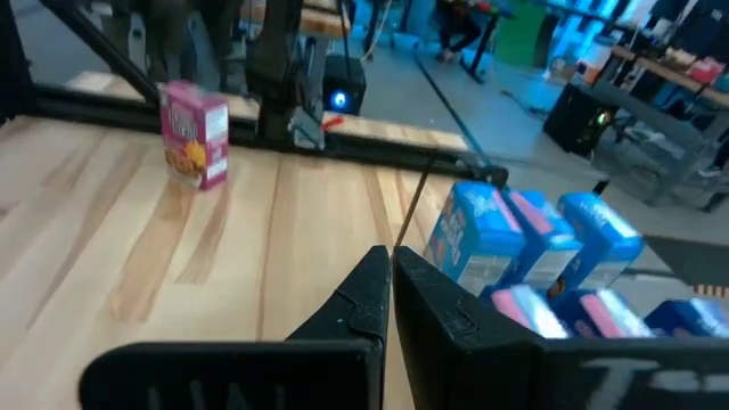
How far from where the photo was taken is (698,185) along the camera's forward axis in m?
2.794

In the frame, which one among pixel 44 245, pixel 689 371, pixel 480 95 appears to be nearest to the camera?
pixel 689 371

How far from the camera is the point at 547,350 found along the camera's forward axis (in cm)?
3.5

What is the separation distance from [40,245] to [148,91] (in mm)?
274

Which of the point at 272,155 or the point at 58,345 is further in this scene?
the point at 272,155

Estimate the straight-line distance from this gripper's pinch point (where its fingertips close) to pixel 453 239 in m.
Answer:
0.223

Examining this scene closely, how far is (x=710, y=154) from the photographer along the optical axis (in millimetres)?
2781

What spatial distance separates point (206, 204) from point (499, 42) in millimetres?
4969

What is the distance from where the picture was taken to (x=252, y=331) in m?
0.355

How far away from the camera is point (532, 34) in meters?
4.559

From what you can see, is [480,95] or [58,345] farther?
[480,95]

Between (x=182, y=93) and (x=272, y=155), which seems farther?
(x=272, y=155)

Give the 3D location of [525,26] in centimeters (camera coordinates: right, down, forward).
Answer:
(200.5, -215.7, 449.9)

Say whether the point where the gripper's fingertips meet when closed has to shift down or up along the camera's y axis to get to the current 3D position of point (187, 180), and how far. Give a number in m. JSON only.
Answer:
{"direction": "up", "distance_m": 0.049}

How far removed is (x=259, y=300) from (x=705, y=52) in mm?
3931

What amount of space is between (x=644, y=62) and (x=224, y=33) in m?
3.674

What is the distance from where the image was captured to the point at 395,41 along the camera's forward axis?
14.947 ft

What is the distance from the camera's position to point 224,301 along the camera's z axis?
37.4 cm

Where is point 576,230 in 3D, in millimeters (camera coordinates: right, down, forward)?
(204, 26, 350)

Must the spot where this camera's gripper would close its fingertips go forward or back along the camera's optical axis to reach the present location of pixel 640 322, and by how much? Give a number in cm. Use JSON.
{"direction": "forward", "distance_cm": 12.9}

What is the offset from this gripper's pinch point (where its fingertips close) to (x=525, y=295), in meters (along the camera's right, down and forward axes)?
(0.092, 0.040, 0.123)

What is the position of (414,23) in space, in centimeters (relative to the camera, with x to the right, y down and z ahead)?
(63.1, -216.7, 445.1)

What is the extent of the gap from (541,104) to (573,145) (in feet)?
3.376

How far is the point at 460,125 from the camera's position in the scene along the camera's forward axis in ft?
10.507

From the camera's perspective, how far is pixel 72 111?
0.551 m

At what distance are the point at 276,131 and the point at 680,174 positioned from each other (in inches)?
128.05

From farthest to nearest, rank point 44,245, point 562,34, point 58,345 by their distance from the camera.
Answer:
point 562,34 > point 44,245 > point 58,345
